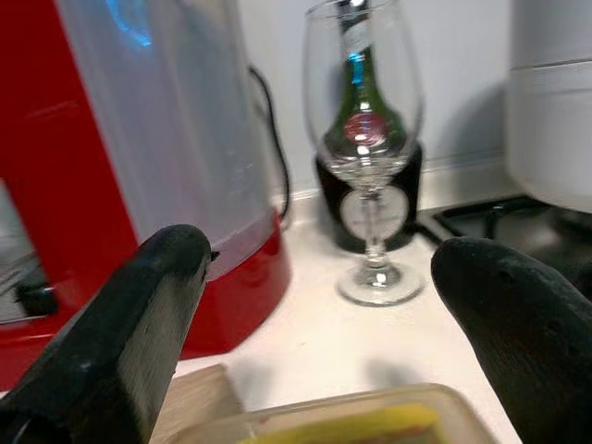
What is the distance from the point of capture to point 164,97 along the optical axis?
0.206 m

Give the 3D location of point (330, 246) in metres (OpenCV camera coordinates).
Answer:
(0.037, 0.031, 0.402)

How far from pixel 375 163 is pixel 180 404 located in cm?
19.6

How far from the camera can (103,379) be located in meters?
0.054

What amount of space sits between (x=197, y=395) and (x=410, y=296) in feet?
0.563

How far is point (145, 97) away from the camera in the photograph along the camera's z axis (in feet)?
0.669

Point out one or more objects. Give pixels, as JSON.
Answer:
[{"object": "wine glass", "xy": [364, 139]}]

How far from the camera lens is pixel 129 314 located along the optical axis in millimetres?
62

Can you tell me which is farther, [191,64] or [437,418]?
[191,64]

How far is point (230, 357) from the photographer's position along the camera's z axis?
26.0cm

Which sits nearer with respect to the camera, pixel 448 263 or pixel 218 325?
pixel 448 263

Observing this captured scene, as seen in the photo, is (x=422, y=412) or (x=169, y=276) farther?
(x=422, y=412)

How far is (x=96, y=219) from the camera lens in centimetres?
22.6

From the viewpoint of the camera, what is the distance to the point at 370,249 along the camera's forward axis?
0.324 meters

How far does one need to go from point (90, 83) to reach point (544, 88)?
0.938 ft

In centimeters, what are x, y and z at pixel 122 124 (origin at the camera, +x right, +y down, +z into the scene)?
(-9.5, -5.1, 20.4)

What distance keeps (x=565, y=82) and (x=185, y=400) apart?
12.27 inches

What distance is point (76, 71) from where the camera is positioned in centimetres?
18.9
